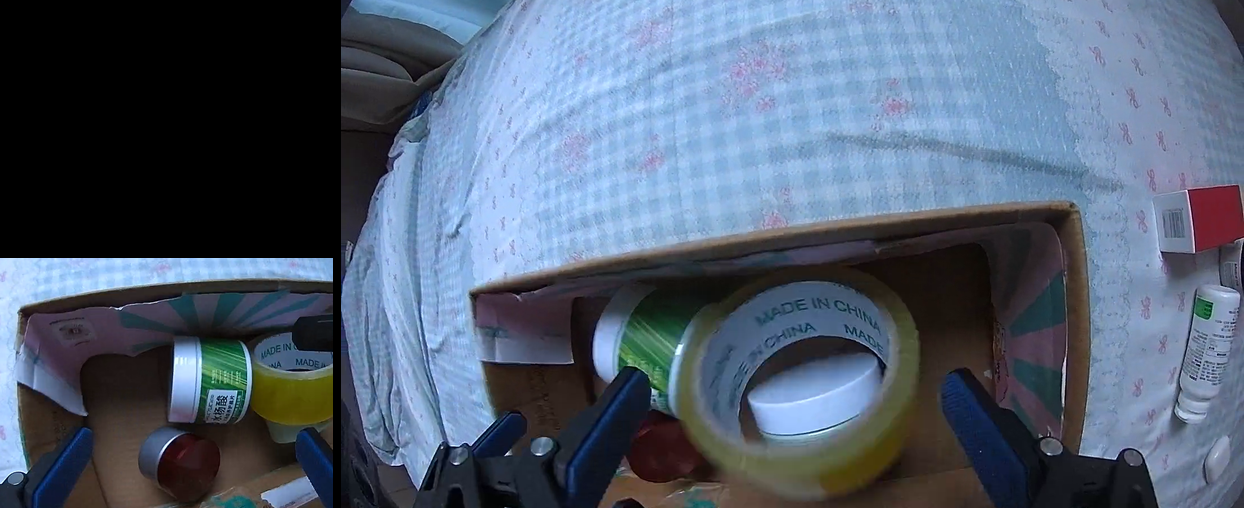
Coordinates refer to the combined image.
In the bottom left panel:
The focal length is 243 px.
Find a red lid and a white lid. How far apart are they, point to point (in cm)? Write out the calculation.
Red lid: at (181, 466), depth ≈ 16.4 cm
White lid: at (185, 380), depth ≈ 16.5 cm
Difference across the image ≈ 6.3 cm
Depth difference = 16.5 - 16.4 = 0.1 cm
Straight-line distance = sqrt(difference across the image^2 + depth difference^2) = sqrt(6.3^2 + 0.1^2) = 6.3 cm
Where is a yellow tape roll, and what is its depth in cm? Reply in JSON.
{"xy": [301, 389], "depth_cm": 16.2}
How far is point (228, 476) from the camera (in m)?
0.21
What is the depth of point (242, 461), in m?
0.22
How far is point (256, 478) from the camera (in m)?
0.21
